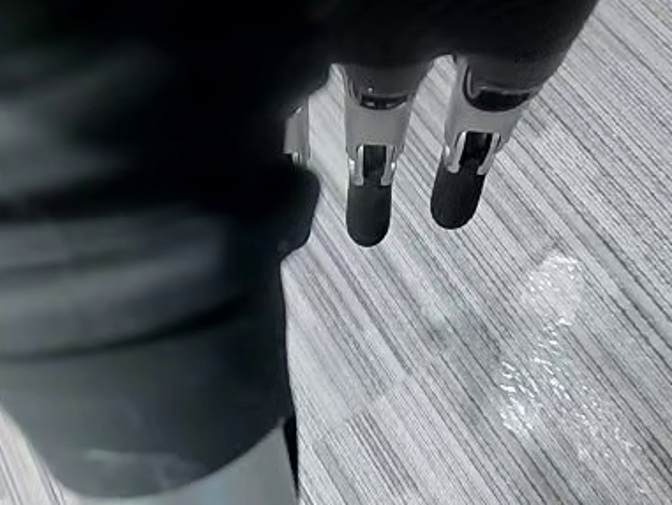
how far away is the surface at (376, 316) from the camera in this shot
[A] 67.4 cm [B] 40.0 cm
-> [A] 67.4 cm
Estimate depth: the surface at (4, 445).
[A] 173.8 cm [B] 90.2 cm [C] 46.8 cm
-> [B] 90.2 cm
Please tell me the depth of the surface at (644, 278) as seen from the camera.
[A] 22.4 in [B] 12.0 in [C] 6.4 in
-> [A] 22.4 in
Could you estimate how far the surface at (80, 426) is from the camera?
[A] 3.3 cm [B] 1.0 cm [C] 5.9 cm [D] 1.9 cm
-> [C] 5.9 cm
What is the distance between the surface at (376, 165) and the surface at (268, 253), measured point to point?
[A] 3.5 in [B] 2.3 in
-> [A] 3.5 in
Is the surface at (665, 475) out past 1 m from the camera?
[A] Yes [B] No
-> [B] No
